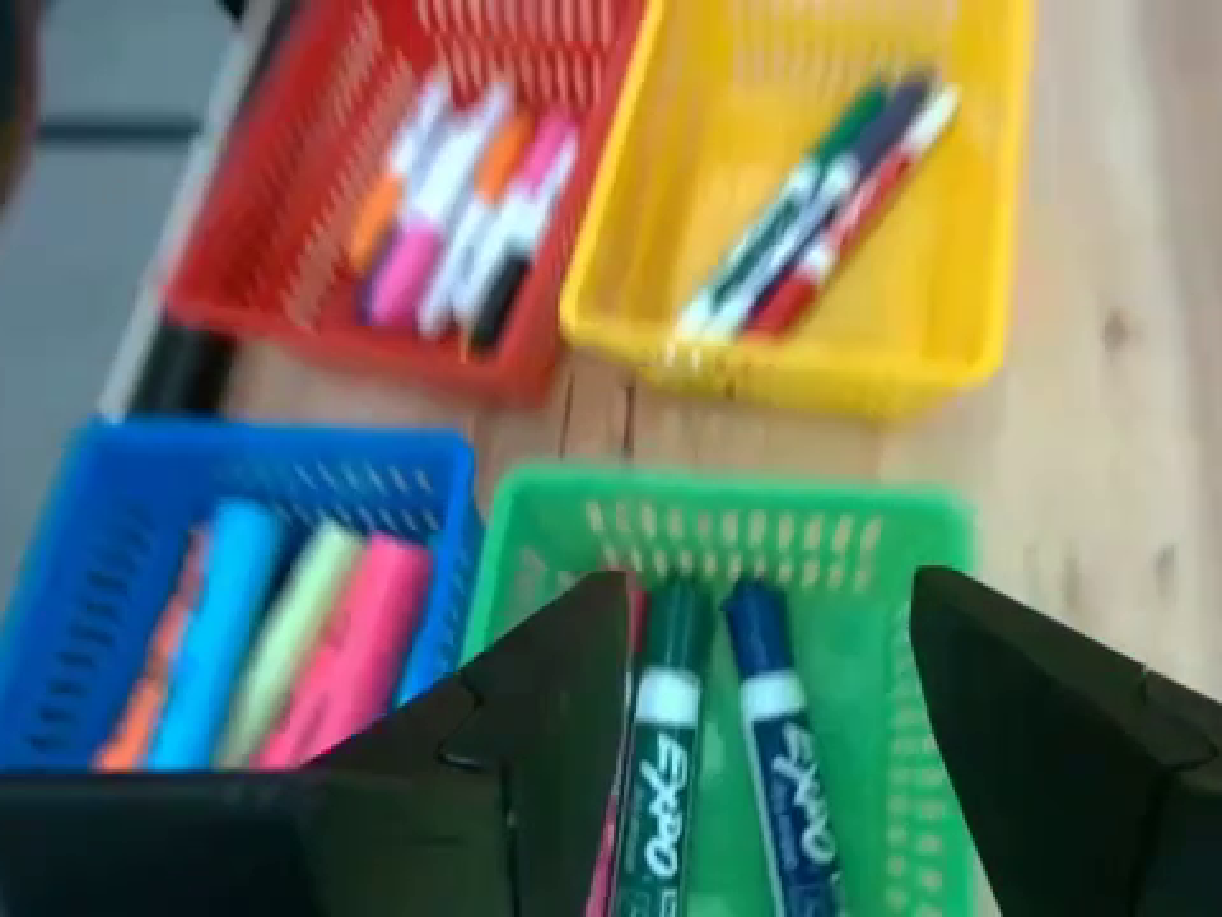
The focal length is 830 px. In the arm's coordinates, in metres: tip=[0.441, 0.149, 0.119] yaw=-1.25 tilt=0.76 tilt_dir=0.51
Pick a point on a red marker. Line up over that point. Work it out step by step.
Red marker: pixel (864, 207)
Where the gripper would land: (822, 714)
Gap right in the picture: about 0.023 m
Gap up in the picture: about 0.160 m
Picture right, in the arm's axes = (cos(yaw), sin(yaw)) = (cos(-1.25), sin(-1.25)) = (0.315, -0.949)
Picture up, in the arm's axes = (-sin(yaw), cos(yaw)) = (0.949, 0.315)
Move = gap right * picture right + gap up * picture up = 0.023 * (0.315, -0.949) + 0.160 * (0.949, 0.315) = (0.159, 0.029) m
New position = tip + move = (0.441, 0.149) + (0.159, 0.029) = (0.600, 0.178) m
Distance to move = sqrt(0.159^2 + 0.029^2) = 0.162 m
Lined up to begin with (within 0.02 m)? 0.162 >= 0.02, so no
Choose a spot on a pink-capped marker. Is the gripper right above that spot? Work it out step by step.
Pink-capped marker: pixel (439, 189)
Where the gripper would land: (822, 714)
Gap right in the picture: about -0.123 m
Gap up in the picture: about 0.177 m
Picture right, in the arm's axes = (cos(yaw), sin(yaw)) = (cos(-1.25), sin(-1.25)) = (0.315, -0.949)
Picture up, in the arm's axes = (-sin(yaw), cos(yaw)) = (0.949, 0.315)
Move = gap right * picture right + gap up * picture up = -0.123 * (0.315, -0.949) + 0.177 * (0.949, 0.315) = (0.129, 0.172) m
New position = tip + move = (0.441, 0.149) + (0.129, 0.172) = (0.570, 0.321) m
Distance to move = sqrt(0.129^2 + 0.172^2) = 0.215 m
Lined up (within 0.02 m)? 0.215 >= 0.02, so no
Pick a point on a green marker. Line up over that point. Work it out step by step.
Green marker: pixel (660, 778)
Where the gripper would land: (822, 714)
Gap right in the picture: about -0.041 m
Gap up in the picture: about -0.017 m
Picture right, in the arm's axes = (cos(yaw), sin(yaw)) = (cos(-1.25), sin(-1.25)) = (0.315, -0.949)
Picture up, in the arm's axes = (-sin(yaw), cos(yaw)) = (0.949, 0.315)
Move = gap right * picture right + gap up * picture up = -0.041 * (0.315, -0.949) + (-0.017) * (0.949, 0.315) = (-0.029, 0.034) m
New position = tip + move = (0.441, 0.149) + (-0.029, 0.034) = (0.412, 0.183) m
Distance to move = sqrt((-0.029)^2 + 0.034^2) = 0.045 m
Lined up to begin with (within 0.02 m)? 0.045 >= 0.02, so no
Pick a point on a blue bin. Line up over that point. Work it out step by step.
Blue bin: pixel (151, 469)
Where the gripper would land: (822, 714)
Gap right in the picture: about -0.182 m
Gap up in the picture: about 0.064 m
Picture right, in the arm's axes = (cos(yaw), sin(yaw)) = (cos(-1.25), sin(-1.25)) = (0.315, -0.949)
Picture up, in the arm's axes = (-sin(yaw), cos(yaw)) = (0.949, 0.315)
Move = gap right * picture right + gap up * picture up = -0.182 * (0.315, -0.949) + 0.064 * (0.949, 0.315) = (0.003, 0.193) m
New position = tip + move = (0.441, 0.149) + (0.003, 0.193) = (0.444, 0.342) m
Distance to move = sqrt(0.003^2 + 0.193^2) = 0.193 m
Lined up to begin with (within 0.02 m)? 0.193 >= 0.02, so no
